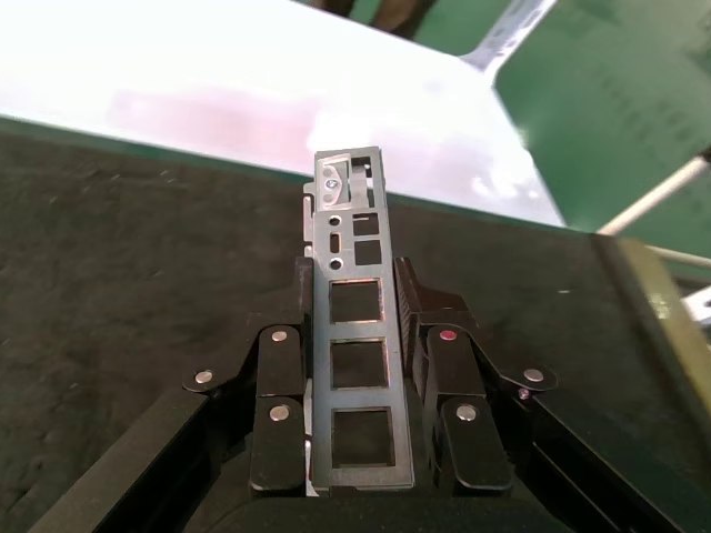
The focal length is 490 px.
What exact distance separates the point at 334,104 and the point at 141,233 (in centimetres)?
35.0

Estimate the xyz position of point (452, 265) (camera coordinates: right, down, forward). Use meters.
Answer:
(0.055, 0.000, 0.278)

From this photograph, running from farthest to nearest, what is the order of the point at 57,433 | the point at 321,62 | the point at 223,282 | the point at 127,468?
the point at 321,62
the point at 223,282
the point at 57,433
the point at 127,468

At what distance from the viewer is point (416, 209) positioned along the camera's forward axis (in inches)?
11.50

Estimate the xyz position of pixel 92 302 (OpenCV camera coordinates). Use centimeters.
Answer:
(-10.1, 1.4, 17.9)

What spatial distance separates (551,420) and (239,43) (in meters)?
0.475

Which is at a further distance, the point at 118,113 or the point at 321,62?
the point at 321,62

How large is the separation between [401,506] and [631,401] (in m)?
0.265

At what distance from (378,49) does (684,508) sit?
24.66 inches

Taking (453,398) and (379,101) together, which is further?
(379,101)

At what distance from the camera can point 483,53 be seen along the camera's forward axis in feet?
2.478

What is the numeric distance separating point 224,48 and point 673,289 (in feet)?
1.404

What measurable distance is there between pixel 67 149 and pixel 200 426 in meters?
0.170

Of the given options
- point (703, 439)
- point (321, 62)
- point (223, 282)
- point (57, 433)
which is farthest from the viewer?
point (321, 62)

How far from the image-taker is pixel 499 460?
86 mm

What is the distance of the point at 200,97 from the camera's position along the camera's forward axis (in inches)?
15.78

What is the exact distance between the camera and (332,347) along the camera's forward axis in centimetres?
14.6

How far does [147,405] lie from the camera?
0.554ft

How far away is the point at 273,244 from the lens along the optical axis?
231 millimetres

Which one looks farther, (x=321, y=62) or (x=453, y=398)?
(x=321, y=62)

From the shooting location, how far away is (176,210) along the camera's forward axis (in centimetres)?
21.6

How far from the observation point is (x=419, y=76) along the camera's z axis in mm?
638

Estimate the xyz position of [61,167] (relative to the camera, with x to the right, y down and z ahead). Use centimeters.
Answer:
(-12.8, -4.3, 20.2)
